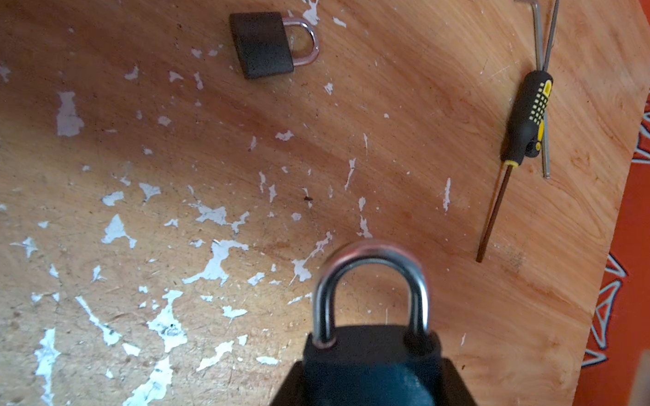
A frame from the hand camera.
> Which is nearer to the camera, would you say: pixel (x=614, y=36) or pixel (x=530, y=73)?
pixel (x=530, y=73)
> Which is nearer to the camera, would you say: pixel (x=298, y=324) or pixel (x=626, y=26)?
pixel (x=298, y=324)
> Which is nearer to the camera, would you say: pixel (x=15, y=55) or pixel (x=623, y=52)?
pixel (x=15, y=55)
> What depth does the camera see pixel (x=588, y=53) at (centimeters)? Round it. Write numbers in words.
thirty-six centimetres
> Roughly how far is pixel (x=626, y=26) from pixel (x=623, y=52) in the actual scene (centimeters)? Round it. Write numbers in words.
four centimetres
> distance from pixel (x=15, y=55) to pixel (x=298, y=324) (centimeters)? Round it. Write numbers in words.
nineteen centimetres
